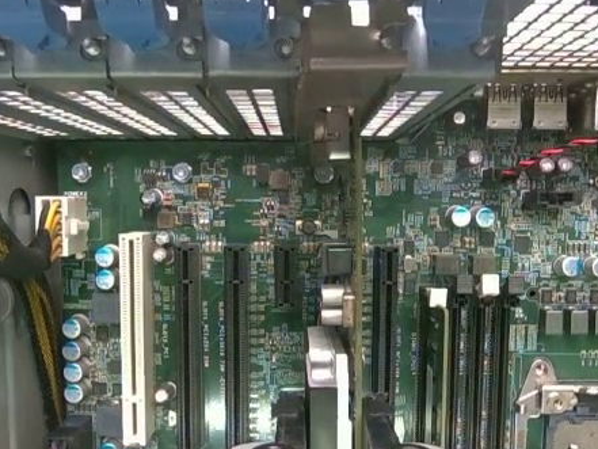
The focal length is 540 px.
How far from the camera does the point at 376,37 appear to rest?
0.362ft

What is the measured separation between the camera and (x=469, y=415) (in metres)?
0.224

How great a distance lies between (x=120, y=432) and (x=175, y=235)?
86 millimetres

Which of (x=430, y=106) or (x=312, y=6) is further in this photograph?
(x=430, y=106)

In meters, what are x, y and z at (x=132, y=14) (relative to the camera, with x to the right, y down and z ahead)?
(-0.031, -0.039, 0.101)

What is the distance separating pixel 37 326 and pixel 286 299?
3.93 inches

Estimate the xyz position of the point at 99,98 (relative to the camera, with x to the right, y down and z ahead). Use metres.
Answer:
(-0.050, -0.032, 0.136)

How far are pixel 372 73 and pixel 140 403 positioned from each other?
0.164 metres

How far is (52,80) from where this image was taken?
11.6 cm

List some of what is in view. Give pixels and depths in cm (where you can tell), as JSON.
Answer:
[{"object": "gpu", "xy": [330, 364]}, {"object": "motherboard", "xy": [235, 202], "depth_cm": 22.3}]

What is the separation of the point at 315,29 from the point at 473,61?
0.113 feet

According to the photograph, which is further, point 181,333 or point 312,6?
point 181,333

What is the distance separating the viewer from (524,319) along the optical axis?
0.734 ft

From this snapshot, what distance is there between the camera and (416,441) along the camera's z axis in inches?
8.84

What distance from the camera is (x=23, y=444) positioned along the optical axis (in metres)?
0.207

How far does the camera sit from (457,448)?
0.224 metres

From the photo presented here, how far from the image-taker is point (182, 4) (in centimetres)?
11.2

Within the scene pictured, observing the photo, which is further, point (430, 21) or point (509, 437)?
point (509, 437)
